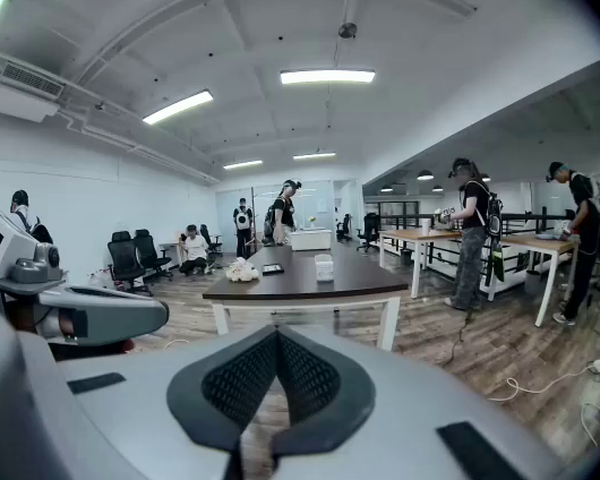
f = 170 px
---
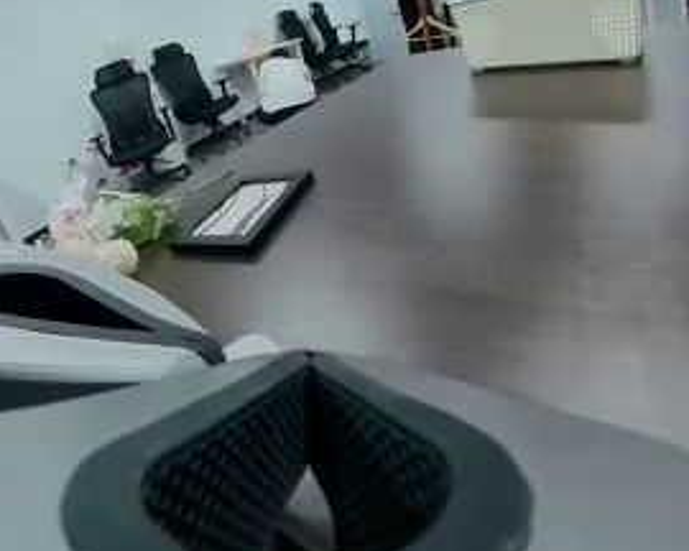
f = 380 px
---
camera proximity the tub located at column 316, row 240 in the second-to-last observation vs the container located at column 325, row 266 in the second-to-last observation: the container
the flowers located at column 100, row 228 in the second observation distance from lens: 0.4 meters
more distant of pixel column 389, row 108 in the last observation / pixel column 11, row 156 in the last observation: pixel column 11, row 156 in the last observation
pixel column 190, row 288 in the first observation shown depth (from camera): 2.6 meters
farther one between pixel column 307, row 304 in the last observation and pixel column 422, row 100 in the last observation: pixel column 422, row 100 in the last observation
